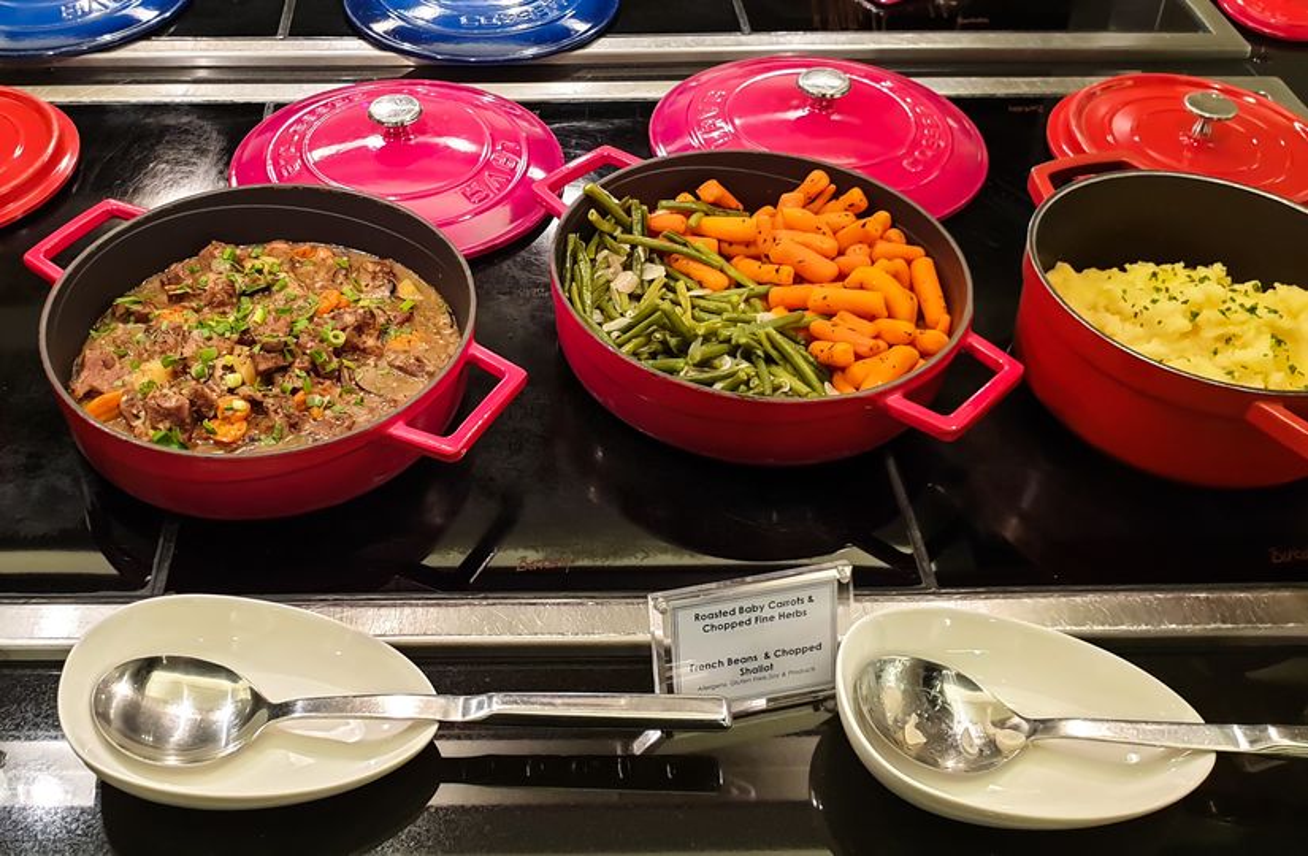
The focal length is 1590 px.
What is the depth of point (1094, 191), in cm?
104.9
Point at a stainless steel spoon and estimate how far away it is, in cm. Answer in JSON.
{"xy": [238, 709], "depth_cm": 81.2}
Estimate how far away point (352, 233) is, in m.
1.052
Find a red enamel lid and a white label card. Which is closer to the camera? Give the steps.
Red enamel lid: at (831, 124), depth ~ 124.6 cm
White label card: at (753, 636), depth ~ 83.7 cm
Compare the depths: 83.7 < 124.6
Closer to the camera: white label card
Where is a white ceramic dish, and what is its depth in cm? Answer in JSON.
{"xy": [1029, 693], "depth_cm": 85.0}
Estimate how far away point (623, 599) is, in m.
0.913
